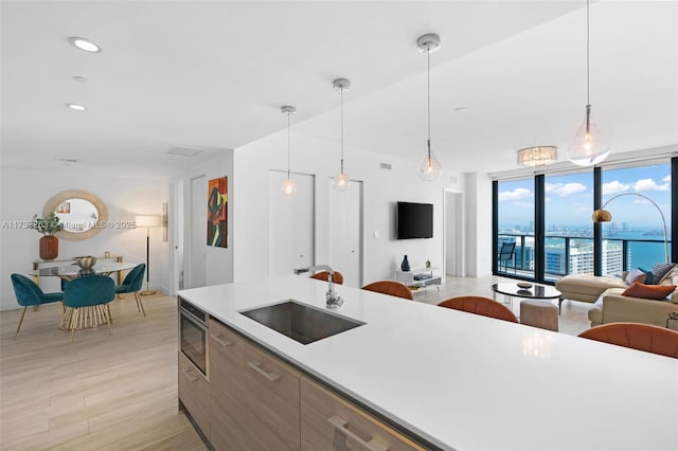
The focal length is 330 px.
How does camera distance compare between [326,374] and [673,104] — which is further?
[673,104]

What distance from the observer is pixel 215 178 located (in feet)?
15.4

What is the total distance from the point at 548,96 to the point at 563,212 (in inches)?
193

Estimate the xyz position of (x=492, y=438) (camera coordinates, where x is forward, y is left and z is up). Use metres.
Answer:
(0.77, -0.36, -0.50)

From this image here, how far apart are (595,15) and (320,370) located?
252 cm

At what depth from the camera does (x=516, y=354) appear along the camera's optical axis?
125cm

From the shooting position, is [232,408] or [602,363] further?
[232,408]

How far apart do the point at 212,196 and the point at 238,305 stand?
3.16 m

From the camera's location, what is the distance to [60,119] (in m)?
3.04

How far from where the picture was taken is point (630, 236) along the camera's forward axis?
6.23m

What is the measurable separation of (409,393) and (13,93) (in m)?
3.39

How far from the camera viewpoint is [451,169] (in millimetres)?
7734

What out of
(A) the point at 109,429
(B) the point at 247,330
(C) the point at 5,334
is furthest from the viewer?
(C) the point at 5,334

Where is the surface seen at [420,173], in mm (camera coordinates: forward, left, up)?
(2496, -621, 402)

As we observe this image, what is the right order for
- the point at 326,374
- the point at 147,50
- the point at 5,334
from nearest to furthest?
the point at 326,374 → the point at 147,50 → the point at 5,334

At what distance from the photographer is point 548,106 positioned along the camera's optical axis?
346cm

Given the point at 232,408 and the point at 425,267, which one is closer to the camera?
the point at 232,408

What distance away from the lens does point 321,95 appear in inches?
101

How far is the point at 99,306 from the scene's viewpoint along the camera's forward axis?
4.50 m

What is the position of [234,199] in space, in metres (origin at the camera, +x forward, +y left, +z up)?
(4.20, 1.35, 0.33)

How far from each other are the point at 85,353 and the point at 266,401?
3.28m

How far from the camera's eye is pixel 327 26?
1.66 m

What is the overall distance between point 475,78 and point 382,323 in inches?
91.3
